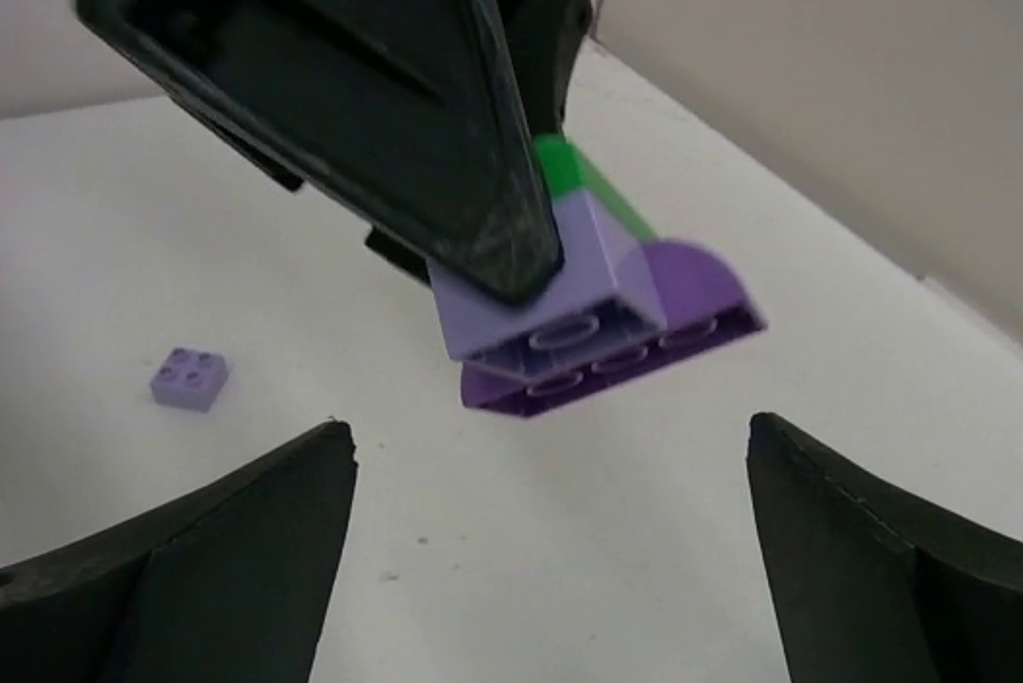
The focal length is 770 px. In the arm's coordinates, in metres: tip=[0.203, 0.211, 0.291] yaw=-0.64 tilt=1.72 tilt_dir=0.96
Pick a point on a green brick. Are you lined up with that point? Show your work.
Green brick: pixel (566, 170)
Going straight down, the gripper lands at: (550, 435)
Offset right in the picture ≈ -0.004 m
Offset up in the picture ≈ 0.017 m
Picture right, in the arm's axes = (cos(yaw), sin(yaw)) = (cos(-0.64), sin(-0.64)) = (0.802, -0.597)
Picture up, in the arm's axes = (-sin(yaw), cos(yaw)) = (0.597, 0.802)
Move = offset right × picture right + offset up × picture up = -0.004 × (0.802, -0.597) + 0.017 × (0.597, 0.802) = (0.007, 0.016) m
Target = tip + move = (0.203, 0.211) + (0.007, 0.016) = (0.210, 0.227) m
Distance to move = √(0.007² + 0.016²) = 0.017 m
Lined up (within 0.02 m)? 0.017 < 0.02, so yes
